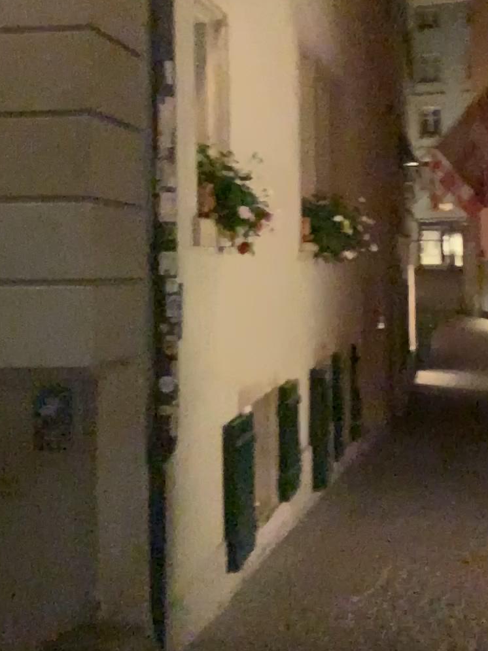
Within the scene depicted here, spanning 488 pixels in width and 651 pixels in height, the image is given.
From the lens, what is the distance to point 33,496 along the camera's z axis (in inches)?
157

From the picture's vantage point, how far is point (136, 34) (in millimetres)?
4259

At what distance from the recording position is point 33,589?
404 centimetres

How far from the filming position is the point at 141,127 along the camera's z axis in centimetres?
430

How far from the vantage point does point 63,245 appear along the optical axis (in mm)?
4072

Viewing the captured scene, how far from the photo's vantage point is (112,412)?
4173mm
